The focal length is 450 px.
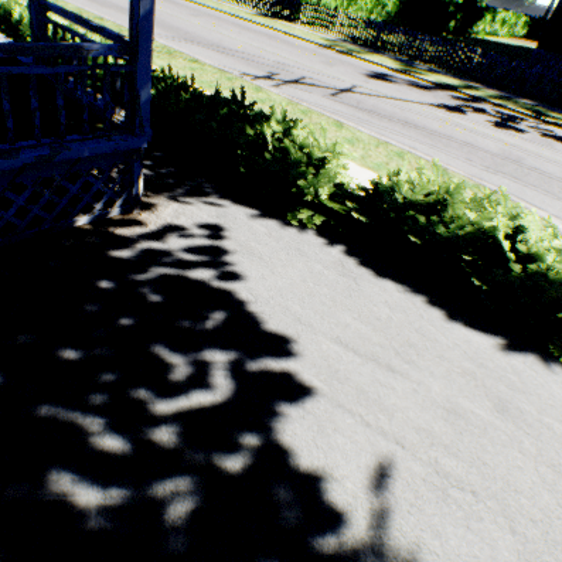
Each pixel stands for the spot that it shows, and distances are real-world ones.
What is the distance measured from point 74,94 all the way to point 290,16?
22544mm

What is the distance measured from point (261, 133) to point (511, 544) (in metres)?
5.76

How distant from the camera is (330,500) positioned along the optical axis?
11.2ft

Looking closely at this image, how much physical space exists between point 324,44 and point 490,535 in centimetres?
2087

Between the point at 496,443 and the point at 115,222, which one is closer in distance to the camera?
the point at 496,443

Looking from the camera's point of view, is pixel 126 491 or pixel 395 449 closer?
pixel 126 491

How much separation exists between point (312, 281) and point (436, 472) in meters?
2.44

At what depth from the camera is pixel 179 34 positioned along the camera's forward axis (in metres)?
16.1

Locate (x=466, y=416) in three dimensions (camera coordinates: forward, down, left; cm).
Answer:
(433, 122, -168)

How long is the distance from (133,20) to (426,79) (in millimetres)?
15927

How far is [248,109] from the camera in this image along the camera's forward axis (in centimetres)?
767

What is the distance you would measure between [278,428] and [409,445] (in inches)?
44.1

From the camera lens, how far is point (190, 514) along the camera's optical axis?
3108 millimetres

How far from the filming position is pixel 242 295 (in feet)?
16.4

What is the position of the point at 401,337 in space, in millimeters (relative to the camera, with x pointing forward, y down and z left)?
(5020, 589, -1283)

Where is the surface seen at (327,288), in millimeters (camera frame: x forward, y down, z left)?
(5449, 63, -540)

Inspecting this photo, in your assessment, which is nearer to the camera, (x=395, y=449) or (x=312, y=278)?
(x=395, y=449)

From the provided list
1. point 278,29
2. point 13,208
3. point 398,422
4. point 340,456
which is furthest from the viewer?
point 278,29

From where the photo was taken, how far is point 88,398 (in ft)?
11.8

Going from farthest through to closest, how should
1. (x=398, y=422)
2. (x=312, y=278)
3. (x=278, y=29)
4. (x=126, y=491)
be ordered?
(x=278, y=29) > (x=312, y=278) > (x=398, y=422) > (x=126, y=491)

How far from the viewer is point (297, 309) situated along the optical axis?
502 cm

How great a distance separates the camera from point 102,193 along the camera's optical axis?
6084 millimetres

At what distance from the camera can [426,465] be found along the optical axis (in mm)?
3831
